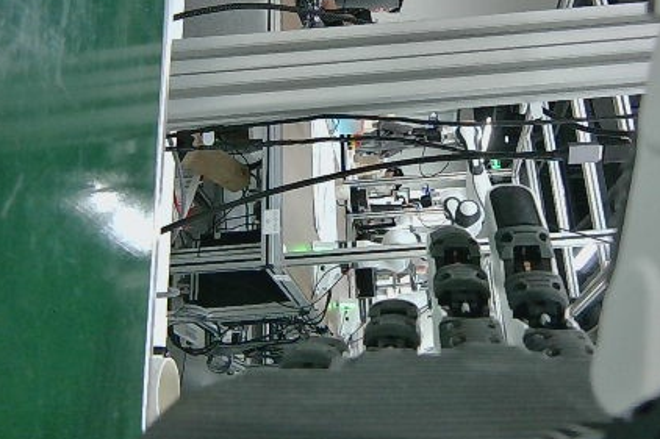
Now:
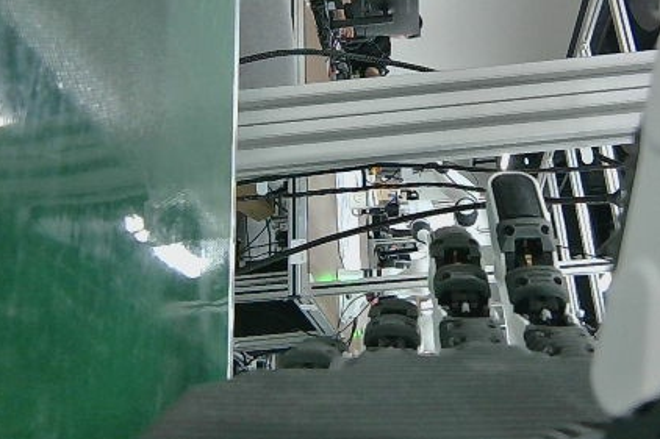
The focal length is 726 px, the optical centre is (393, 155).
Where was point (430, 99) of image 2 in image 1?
[379, 51]
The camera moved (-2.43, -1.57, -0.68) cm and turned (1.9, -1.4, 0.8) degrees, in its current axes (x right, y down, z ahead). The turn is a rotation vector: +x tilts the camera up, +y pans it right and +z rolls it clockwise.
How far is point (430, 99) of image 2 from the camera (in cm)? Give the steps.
Same point in image 1: (379, 51)
Lens distortion: small
With the camera's turn undone = (379, 51) rotated by (-1.9, 1.4, -0.8) degrees = (395, 76)
Parallax in x = 395 - 430 = -35 px
Pixels from centre = 395 - 393 = 2 px
Depth = (focal length · move right - pixels from centre · move ahead) / parallax = (726 · (-2.43) - 2 · (-0.68)) / (-35) = (-1764.18 - (-1.36)) / (-35) = -1762.82 / (-35) = 50.4 cm
